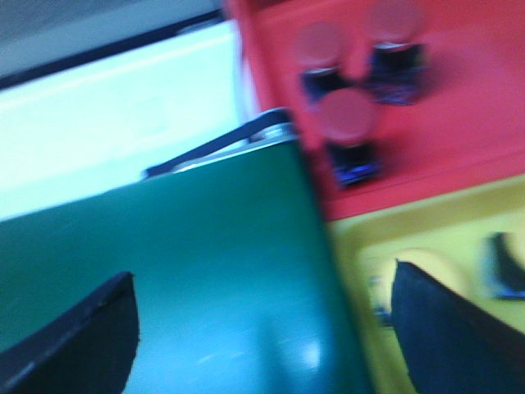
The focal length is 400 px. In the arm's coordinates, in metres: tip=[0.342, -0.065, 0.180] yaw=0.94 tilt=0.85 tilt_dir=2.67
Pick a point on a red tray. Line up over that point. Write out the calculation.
Red tray: pixel (453, 141)
Spot straight below the gripper: (304, 339)
Offset right in the image ~ 0.110 m
Offset up in the image ~ 0.139 m
Image right, in the arm's axes = (cos(yaw), sin(yaw)) = (cos(0.94), sin(0.94)) = (0.590, 0.808)
Image up, in the arm's axes = (-sin(yaw), cos(yaw)) = (-0.808, 0.590)
Move = offset right * image right + offset up * image up = 0.110 * (0.590, 0.808) + 0.139 * (-0.808, 0.590) = (-0.047, 0.171) m
New position = tip + move = (0.342, -0.065) + (-0.047, 0.171) = (0.295, 0.106) m
Distance to move = sqrt((-0.047)**2 + 0.171**2) = 0.177 m
Lined up to begin with (within 0.02 m)? 0.177 >= 0.02, so no
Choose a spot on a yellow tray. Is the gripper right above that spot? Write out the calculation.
Yellow tray: pixel (453, 223)
Spot straight below the gripper: (304, 339)
Offset right in the image ~ 0.098 m
Offset up in the image ~ 0.076 m
Image right, in the arm's axes = (cos(yaw), sin(yaw)) = (cos(0.94), sin(0.94)) = (0.590, 0.808)
Image up, in the arm's axes = (-sin(yaw), cos(yaw)) = (-0.808, 0.590)
Move = offset right * image right + offset up * image up = 0.098 * (0.590, 0.808) + 0.076 * (-0.808, 0.590) = (-0.004, 0.124) m
New position = tip + move = (0.342, -0.065) + (-0.004, 0.124) = (0.338, 0.059) m
Distance to move = sqrt((-0.004)**2 + 0.124**2) = 0.124 m
Lined up (within 0.02 m)? 0.124 >= 0.02, so no
